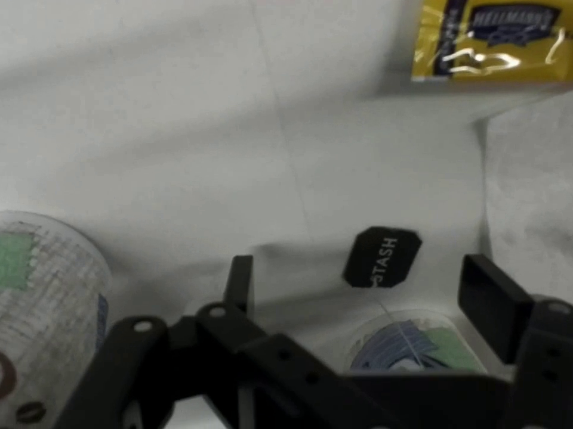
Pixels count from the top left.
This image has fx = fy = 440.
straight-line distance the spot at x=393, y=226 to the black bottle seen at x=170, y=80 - Can't see any black bottle.
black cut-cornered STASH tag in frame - True.
